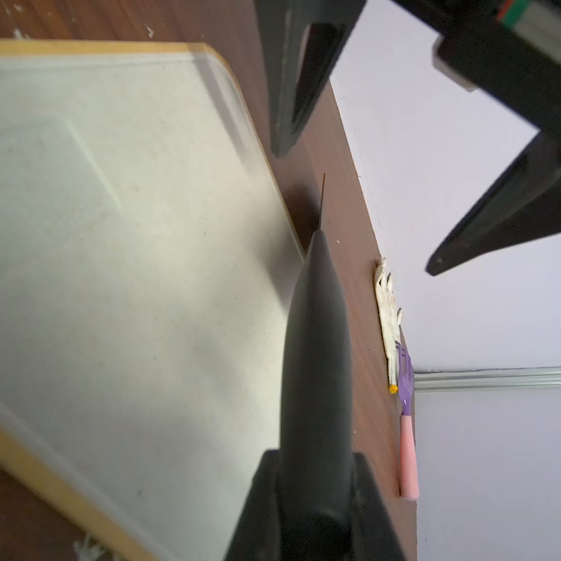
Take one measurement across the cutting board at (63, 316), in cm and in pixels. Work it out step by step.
Physical size ≈ 14.9 cm
Edge pixels: (59, 509), (70, 42)
Size in the image = √((70 − 59)² + (509 − 42)²) = 467 px
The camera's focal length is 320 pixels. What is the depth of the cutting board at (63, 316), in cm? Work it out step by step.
Depth = focal length × physical size / size in the image = 320 × 14.9 / 467 = 10.2 cm
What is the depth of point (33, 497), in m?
0.088
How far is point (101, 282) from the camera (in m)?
0.113
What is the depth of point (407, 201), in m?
0.567
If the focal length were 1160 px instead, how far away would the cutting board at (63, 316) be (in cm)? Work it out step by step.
Depth = focal length × physical size / size in the image = 1160 × 14.9 / 467 = 37.0 cm
